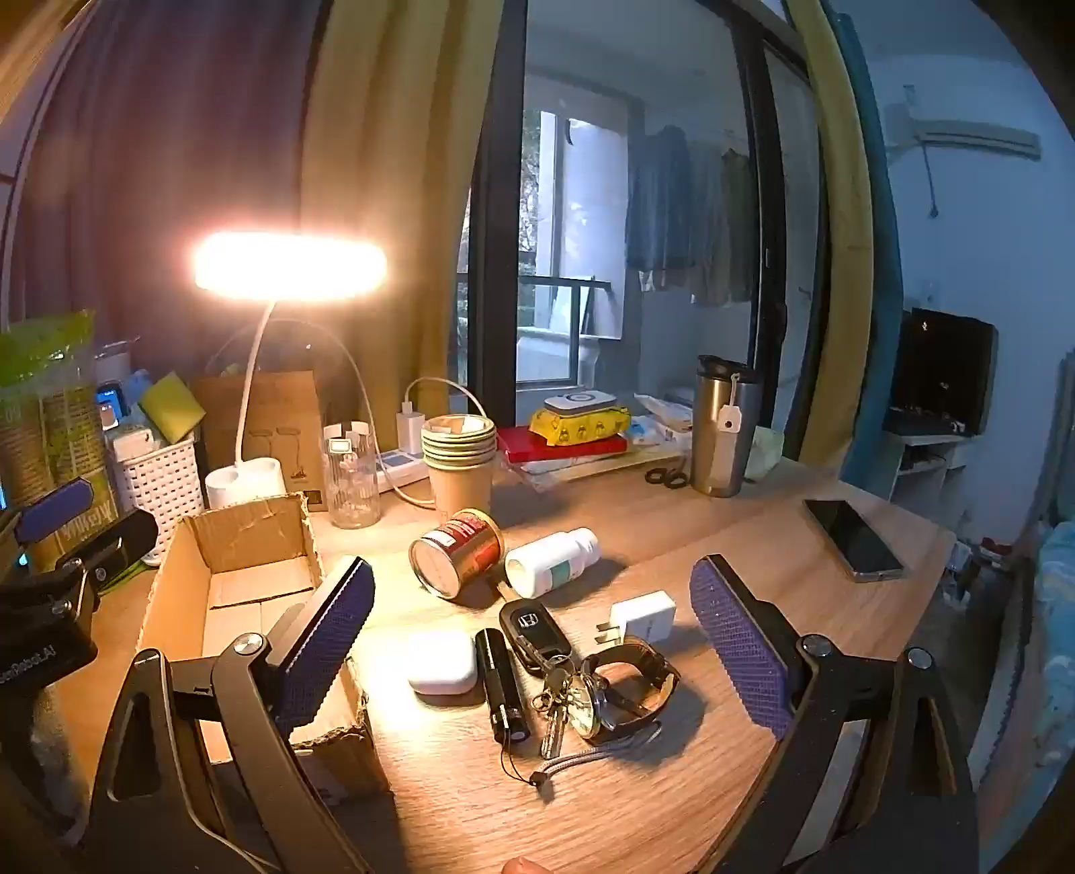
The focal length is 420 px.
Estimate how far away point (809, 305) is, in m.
0.980
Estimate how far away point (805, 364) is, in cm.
101.2
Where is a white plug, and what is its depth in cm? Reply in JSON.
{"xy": [647, 617], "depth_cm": 25.1}
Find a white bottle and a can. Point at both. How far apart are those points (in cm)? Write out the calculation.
White bottle: pixel (554, 559), depth ≈ 31.4 cm
Can: pixel (449, 557), depth ≈ 29.7 cm
Offset across the image ≈ 7.9 cm
Depth offset = 31.4 − 29.7 = 1.7 cm
Distance = √(offset across the image² + depth offset²) = √(7.9² + 1.7²) = 8.1 cm
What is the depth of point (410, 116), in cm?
42.2
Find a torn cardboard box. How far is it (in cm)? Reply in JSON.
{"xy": [236, 565], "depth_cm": 30.2}
